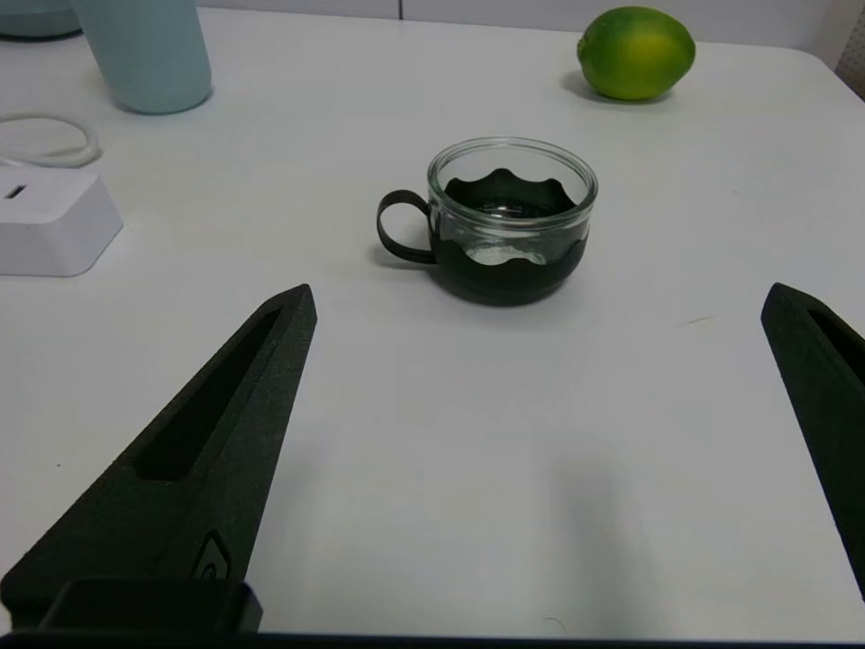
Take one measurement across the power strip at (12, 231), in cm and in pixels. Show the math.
Physical size ≈ 5.3 cm
Opposite edges: (11, 274), (15, 167)
Apparent size = √((15 − 11)² + (274 − 167)²) = 107 px
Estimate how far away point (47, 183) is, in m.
0.274
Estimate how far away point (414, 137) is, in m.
0.397
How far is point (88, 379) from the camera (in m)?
0.232
